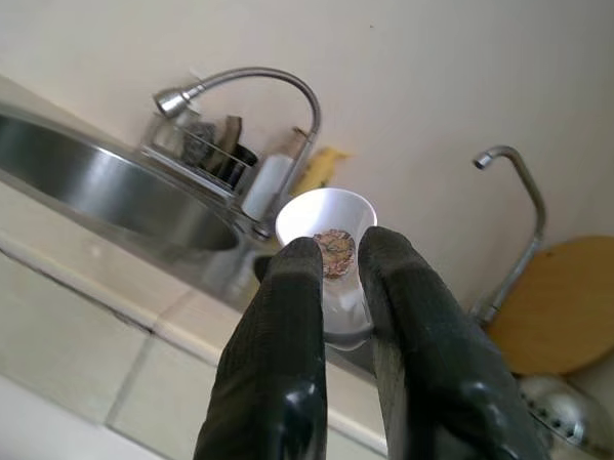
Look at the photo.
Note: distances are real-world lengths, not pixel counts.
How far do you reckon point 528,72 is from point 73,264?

~35.0 inches

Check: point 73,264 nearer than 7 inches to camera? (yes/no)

no

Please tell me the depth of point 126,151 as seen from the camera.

~28.9 inches

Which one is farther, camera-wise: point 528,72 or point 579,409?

point 528,72

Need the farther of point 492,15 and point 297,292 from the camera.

point 492,15

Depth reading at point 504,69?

~32.6 inches

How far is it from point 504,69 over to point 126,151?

~29.4 inches

